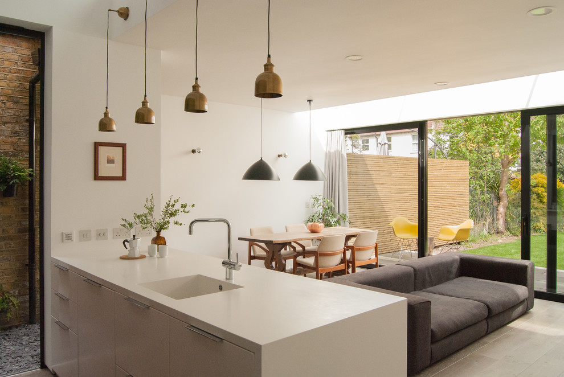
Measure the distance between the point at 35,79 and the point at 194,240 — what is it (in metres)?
3.38

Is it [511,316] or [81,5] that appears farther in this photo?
[511,316]

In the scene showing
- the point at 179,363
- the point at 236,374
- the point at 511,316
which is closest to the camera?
the point at 236,374

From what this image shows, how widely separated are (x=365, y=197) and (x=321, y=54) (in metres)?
4.22

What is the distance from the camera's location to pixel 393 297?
2.18 m

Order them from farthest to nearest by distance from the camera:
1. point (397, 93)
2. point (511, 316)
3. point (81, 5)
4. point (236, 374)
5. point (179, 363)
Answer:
point (397, 93)
point (511, 316)
point (81, 5)
point (179, 363)
point (236, 374)

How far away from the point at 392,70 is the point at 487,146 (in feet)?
8.36

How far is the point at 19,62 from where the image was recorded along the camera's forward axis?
11.3ft

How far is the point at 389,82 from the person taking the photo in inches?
205

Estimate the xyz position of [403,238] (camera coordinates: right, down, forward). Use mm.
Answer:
(2059, 854, 7270)

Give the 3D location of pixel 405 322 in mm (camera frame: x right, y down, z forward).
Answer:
(620, 671, 2148)

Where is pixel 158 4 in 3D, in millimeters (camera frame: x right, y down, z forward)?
(-874, -1296, 3029)

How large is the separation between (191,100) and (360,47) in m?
1.97

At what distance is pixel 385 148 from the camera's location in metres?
7.51

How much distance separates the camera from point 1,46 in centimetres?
332

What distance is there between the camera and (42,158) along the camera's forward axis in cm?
347

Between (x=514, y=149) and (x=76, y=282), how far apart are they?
561cm

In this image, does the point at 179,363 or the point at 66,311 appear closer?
the point at 179,363

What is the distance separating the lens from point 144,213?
12.4 feet

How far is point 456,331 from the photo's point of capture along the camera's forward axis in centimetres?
367

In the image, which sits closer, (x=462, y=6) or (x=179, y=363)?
(x=179, y=363)

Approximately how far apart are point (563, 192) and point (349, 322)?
4.72 metres

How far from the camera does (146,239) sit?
3889mm
